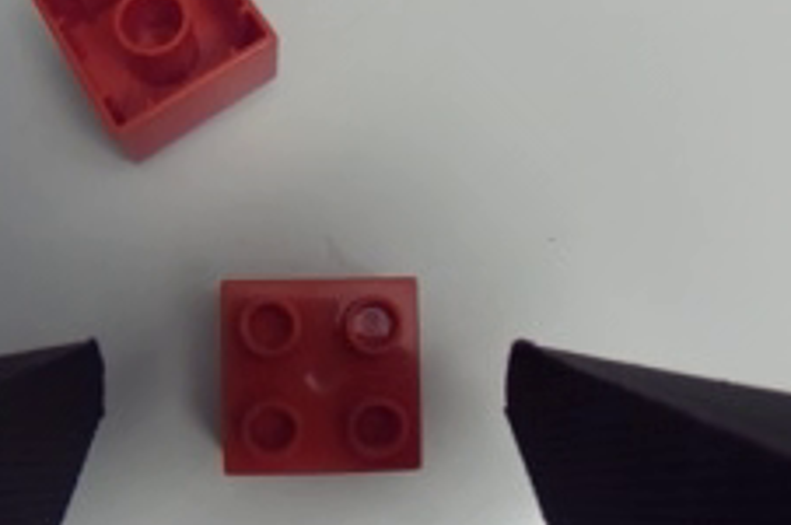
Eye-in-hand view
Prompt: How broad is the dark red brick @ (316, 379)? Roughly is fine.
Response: 3 cm

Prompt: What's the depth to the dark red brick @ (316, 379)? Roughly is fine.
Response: 12 cm

